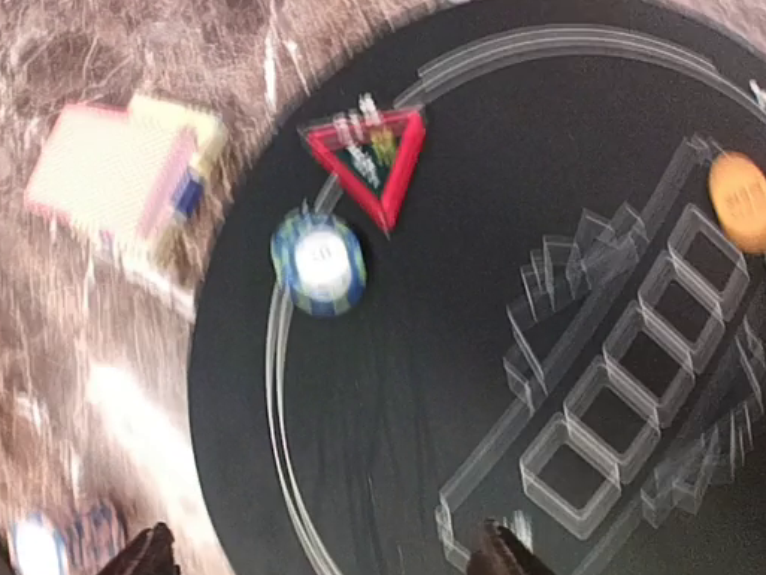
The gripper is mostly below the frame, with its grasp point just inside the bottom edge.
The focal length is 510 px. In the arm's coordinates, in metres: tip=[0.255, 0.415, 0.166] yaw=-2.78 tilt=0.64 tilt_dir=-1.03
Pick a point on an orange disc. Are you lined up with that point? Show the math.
Orange disc: at (742, 197)
Spot straight below the gripper: (367, 457)
Gap right in the image ≈ 0.227 m
Gap up in the image ≈ 0.130 m
Image right, in the arm's axes = (cos(yaw), sin(yaw)) = (cos(-2.78), sin(-2.78)) = (-0.935, -0.354)
Image up, in the arm's axes = (-sin(yaw), cos(yaw)) = (0.354, -0.935)
Move = gap right · image right + gap up · image up = 0.227 · (-0.935, -0.354) + 0.130 · (0.354, -0.935) = (-0.166, -0.202) m
Target = tip + move = (0.255, 0.415) + (-0.166, -0.202) = (0.089, 0.213) m
Distance to move = √((-0.166)² + (-0.202)²) = 0.261 m
Lined up (within 0.02 m)? 0.261 ≥ 0.02, so no
